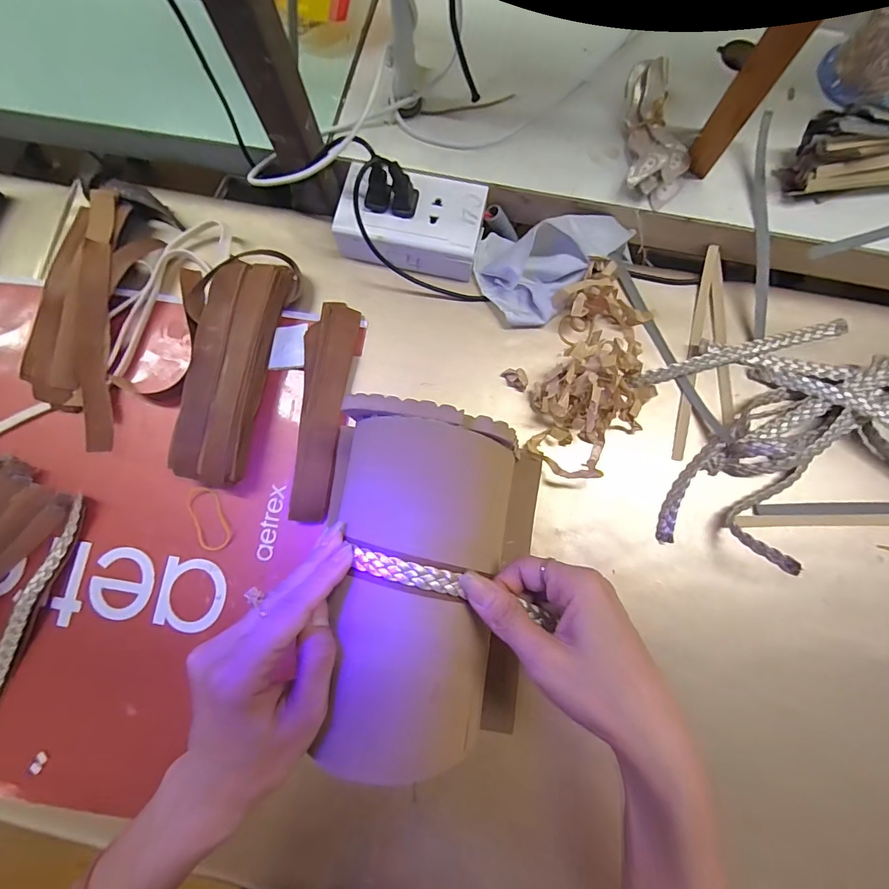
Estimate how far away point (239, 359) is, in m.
0.339
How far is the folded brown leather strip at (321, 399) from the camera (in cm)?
36.0
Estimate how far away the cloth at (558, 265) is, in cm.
36.3
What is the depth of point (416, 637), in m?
0.230
